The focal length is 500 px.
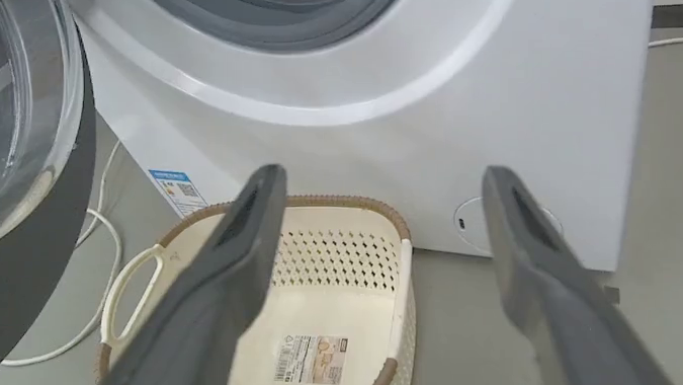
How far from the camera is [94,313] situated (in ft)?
2.459

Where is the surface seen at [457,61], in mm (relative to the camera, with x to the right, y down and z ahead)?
(96, -109, 399)

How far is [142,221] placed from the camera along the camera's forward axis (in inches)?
34.33

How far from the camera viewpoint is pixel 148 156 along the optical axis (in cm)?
68.1

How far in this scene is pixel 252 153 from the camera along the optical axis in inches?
23.23

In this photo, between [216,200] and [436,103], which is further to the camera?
[216,200]

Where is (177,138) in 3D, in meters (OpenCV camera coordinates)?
(-0.204, -0.068, 0.625)

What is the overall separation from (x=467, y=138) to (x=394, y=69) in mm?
94

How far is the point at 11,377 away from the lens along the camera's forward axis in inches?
28.25

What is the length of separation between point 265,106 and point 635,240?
1.511ft

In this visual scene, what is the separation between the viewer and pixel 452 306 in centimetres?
59.2

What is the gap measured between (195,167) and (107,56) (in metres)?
0.174

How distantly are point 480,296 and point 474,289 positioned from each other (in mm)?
11

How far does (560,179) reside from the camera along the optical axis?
45.1 cm

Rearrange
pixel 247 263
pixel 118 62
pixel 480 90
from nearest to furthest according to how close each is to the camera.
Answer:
pixel 247 263, pixel 480 90, pixel 118 62

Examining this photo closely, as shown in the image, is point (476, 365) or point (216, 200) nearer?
point (476, 365)

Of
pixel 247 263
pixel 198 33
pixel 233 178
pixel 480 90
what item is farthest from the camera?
pixel 233 178

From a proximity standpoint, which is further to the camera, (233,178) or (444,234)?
(233,178)

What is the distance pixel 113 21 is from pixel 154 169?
23.0cm

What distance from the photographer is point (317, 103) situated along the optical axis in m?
0.510

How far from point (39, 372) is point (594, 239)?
0.731 metres

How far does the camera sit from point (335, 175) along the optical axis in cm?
56.8

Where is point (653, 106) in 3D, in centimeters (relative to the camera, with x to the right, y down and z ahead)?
(46.4, -12.7, 70.0)
